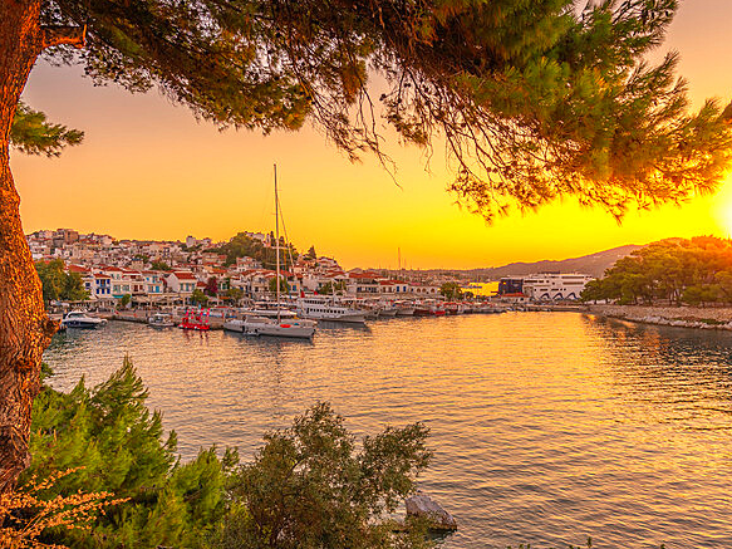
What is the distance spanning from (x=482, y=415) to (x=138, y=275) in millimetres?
64176

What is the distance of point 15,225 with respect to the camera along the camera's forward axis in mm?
3001

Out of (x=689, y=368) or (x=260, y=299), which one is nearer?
(x=689, y=368)

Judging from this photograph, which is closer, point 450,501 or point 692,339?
point 450,501

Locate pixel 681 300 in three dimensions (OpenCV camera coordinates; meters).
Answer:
(39.24, 3.62, 61.50)

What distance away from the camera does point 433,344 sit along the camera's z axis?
3937cm

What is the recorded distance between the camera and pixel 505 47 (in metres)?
2.99

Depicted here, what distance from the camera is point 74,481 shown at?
15.5ft

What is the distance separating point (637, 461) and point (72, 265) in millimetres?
76474

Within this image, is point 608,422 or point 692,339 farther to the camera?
point 692,339

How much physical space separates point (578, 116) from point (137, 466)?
643 cm

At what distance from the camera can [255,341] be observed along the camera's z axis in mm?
39674

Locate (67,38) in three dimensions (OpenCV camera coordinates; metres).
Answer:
(-2.04, -1.59, 3.55)

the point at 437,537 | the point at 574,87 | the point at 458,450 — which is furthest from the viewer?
the point at 458,450

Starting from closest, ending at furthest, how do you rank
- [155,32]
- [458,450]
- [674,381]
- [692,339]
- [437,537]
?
[155,32]
[437,537]
[458,450]
[674,381]
[692,339]

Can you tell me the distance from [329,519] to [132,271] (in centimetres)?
7571

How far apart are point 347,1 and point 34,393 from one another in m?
3.22

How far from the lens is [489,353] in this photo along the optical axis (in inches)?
1368

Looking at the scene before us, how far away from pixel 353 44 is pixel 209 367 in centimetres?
2676

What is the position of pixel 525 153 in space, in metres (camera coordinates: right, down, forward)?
(1.07, -0.79, 3.41)

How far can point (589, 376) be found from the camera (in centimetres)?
2619

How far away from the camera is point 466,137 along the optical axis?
357 centimetres

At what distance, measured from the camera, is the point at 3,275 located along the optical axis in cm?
290
